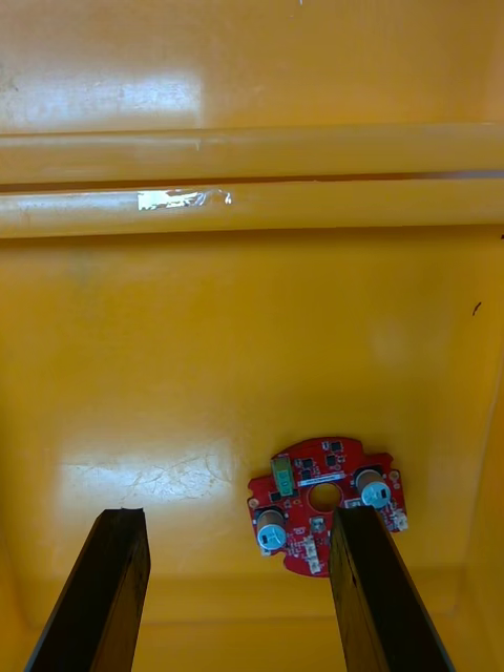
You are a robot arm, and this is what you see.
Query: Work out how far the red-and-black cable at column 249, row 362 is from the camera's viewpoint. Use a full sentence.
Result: I don't see the red-and-black cable anywhere in the frame.
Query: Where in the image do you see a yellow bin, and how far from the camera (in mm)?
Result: column 210, row 347, 222 mm
